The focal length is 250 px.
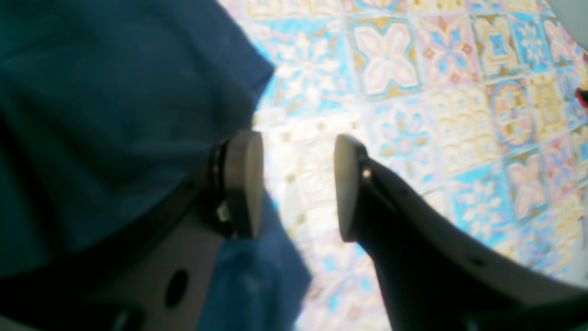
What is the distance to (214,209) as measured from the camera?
0.284 feet

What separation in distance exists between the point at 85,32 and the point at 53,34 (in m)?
0.017

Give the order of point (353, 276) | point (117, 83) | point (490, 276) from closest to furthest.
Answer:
point (490, 276), point (117, 83), point (353, 276)

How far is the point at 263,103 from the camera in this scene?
198 millimetres

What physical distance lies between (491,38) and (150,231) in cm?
41.2

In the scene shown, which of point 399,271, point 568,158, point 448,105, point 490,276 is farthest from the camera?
point 568,158

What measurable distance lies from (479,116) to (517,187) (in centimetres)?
10.0

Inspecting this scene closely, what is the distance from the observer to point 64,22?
0.512ft

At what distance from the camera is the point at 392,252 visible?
0.074m

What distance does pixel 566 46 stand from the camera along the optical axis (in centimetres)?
37.6

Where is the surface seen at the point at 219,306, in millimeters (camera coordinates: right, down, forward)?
(-52, 98, 174)

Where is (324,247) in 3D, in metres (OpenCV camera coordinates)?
(0.024, 0.067, 0.207)

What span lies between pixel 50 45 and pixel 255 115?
0.134 m

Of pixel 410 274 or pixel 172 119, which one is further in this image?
pixel 172 119

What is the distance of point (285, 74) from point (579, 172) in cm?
45.7

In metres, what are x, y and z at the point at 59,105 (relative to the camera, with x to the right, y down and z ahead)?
(-0.143, -0.037, 0.152)

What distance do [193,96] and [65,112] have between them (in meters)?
0.075

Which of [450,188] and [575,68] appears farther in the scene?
[575,68]

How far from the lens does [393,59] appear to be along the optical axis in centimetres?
25.0

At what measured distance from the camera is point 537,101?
331 millimetres

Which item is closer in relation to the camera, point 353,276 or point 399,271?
point 399,271

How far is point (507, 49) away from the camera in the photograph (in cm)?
31.9

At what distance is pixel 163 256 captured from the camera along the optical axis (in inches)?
2.42
